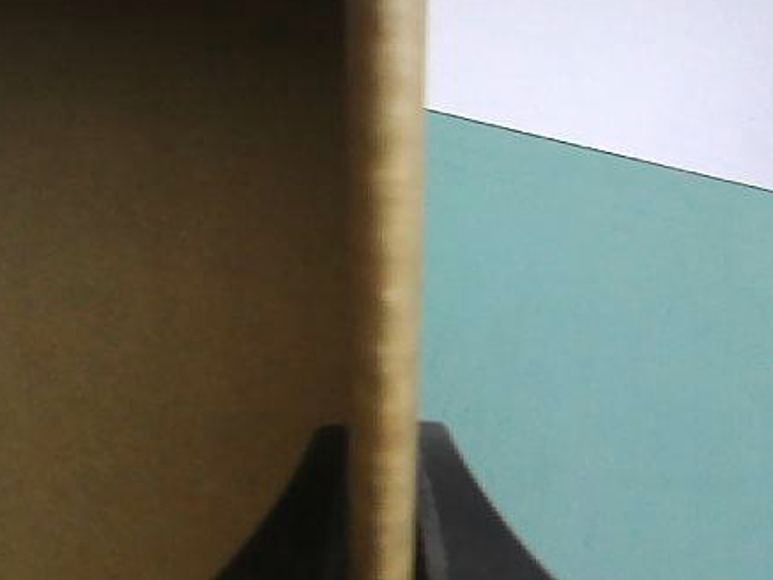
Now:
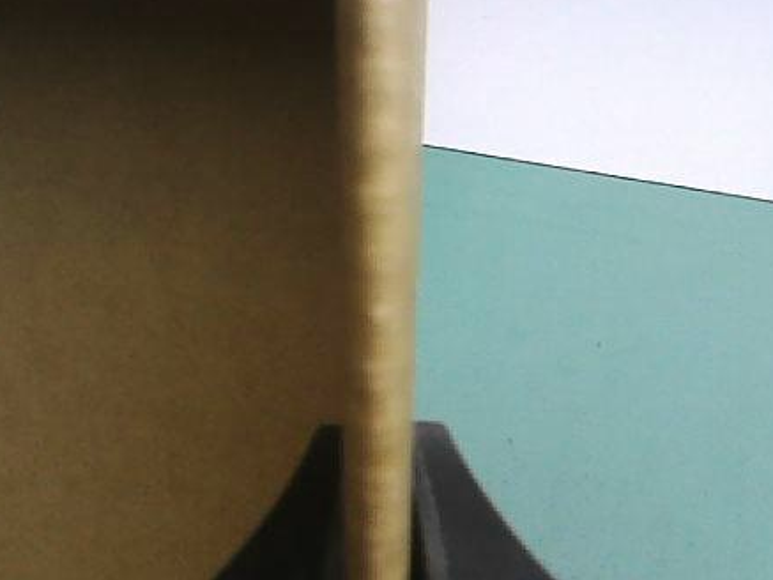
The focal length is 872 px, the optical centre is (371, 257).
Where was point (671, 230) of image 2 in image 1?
[477, 157]
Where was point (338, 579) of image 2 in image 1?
on the gripper
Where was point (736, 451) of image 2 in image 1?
[505, 336]
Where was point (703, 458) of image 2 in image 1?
[477, 340]
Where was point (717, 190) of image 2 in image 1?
[519, 126]
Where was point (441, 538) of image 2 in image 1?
on the gripper
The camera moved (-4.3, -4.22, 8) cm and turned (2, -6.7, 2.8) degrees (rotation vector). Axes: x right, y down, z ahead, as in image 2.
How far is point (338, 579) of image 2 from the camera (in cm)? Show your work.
Match in image 1: it moves with the camera, so can't triangulate
Depth by eye ≈ 8.1 cm
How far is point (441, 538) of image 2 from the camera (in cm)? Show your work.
Match in image 1: it moves with the camera, so can't triangulate
Depth by eye ≈ 8.8 cm
